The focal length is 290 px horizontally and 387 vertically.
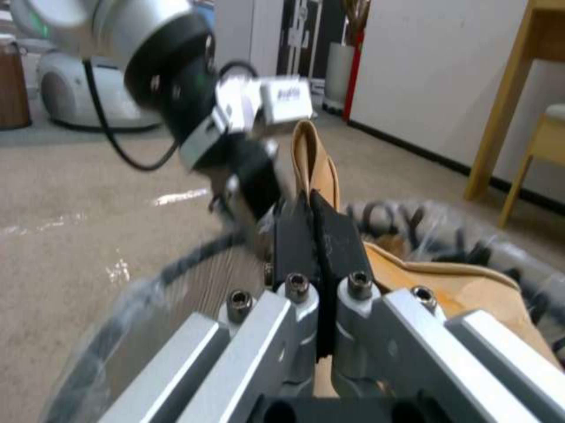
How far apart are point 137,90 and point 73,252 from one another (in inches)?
24.45

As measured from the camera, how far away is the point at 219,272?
20.3cm

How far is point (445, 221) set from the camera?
0.202 meters

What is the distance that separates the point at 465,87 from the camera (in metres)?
1.855

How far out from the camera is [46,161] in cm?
98.7

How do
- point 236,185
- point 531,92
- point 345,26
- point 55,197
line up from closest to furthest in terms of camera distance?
1. point 236,185
2. point 55,197
3. point 531,92
4. point 345,26

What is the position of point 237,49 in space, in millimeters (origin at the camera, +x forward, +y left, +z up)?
(2107, 345, 889)

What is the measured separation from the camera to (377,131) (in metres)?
2.347

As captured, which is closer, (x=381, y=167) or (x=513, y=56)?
(x=513, y=56)

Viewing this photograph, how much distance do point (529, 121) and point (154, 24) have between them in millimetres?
2064

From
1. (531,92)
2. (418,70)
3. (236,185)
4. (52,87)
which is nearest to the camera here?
(236,185)

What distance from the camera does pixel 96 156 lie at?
1.099 metres

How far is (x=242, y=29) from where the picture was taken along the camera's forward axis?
6.813ft

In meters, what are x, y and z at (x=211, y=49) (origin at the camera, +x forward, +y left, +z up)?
(0.201, 0.051, 0.085)

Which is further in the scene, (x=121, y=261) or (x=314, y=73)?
(x=314, y=73)

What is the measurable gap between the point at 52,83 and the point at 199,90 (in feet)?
4.442

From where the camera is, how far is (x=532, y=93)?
1.591 metres

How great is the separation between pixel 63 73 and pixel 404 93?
2056 mm

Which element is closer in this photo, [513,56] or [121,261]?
[121,261]

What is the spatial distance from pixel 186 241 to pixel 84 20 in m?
0.625

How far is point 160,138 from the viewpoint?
1.479 m

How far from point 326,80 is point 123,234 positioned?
2508mm

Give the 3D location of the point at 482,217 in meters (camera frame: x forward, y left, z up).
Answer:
(1.321, -0.909, -0.026)
